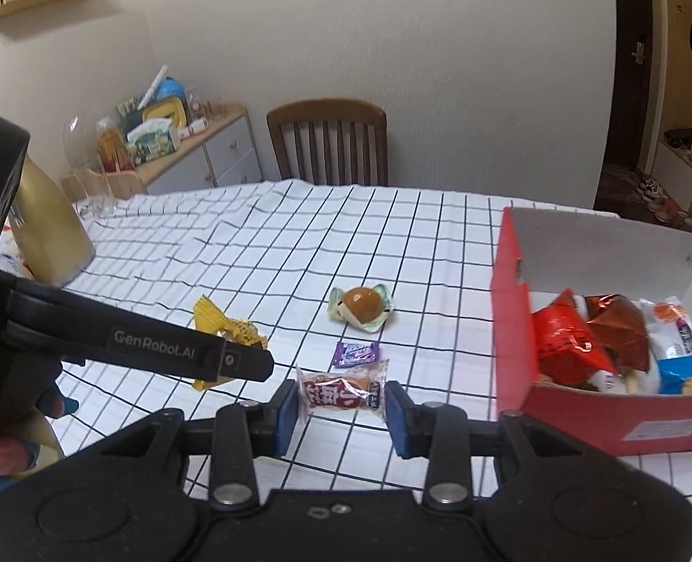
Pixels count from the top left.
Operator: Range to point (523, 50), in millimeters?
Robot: 848
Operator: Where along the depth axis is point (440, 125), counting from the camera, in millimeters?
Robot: 1083
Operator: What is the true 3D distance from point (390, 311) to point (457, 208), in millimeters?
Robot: 248
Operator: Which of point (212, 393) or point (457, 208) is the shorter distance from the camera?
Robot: point (212, 393)
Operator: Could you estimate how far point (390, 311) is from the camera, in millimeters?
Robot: 359
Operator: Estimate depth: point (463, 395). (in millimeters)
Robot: 294
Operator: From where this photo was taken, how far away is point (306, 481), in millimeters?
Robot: 251
